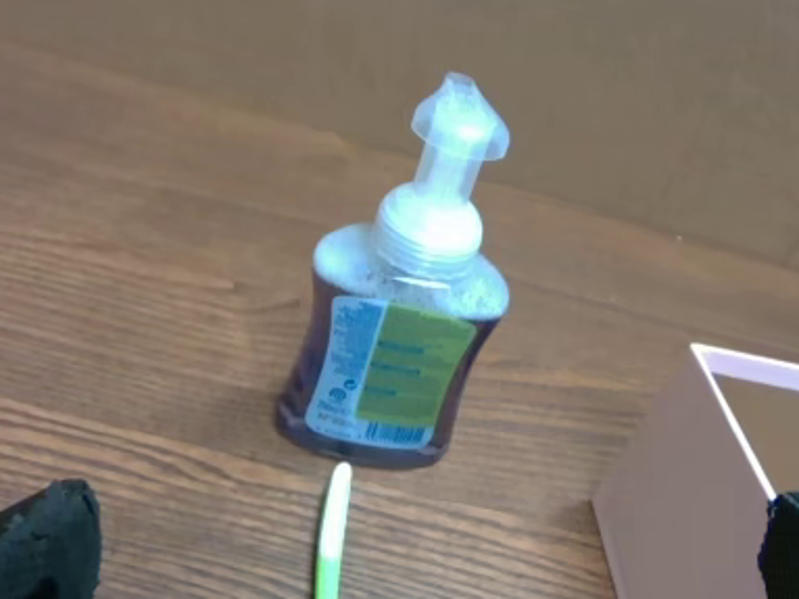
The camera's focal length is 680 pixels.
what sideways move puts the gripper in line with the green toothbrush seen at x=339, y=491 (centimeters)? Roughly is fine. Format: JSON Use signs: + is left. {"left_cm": 4}
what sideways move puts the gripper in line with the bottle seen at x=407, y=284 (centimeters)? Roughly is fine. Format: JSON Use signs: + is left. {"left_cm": 1}
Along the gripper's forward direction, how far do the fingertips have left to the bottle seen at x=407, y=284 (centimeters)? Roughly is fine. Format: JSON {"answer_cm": 16}
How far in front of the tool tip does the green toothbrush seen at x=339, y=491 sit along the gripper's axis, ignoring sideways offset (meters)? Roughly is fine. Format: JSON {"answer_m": 0.14}
